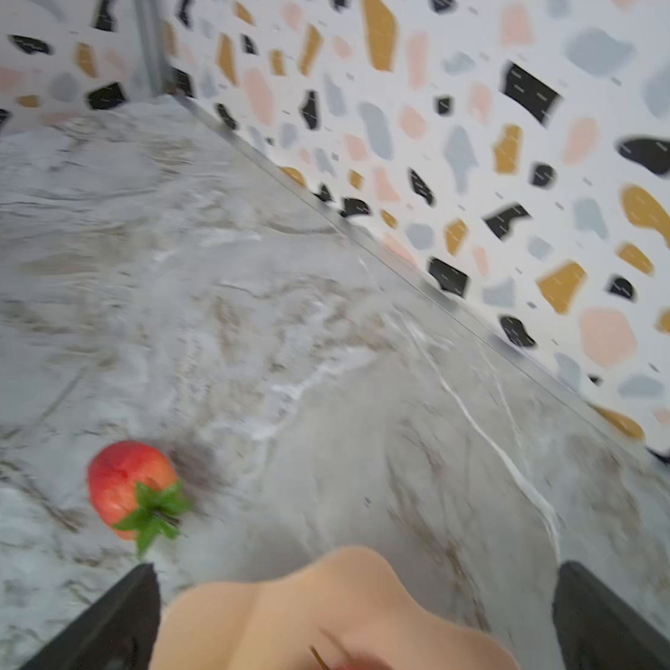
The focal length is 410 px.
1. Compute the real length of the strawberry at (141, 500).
66 mm
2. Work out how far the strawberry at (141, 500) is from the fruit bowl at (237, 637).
94 mm
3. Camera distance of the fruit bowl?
226 mm
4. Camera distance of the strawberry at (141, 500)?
247 mm
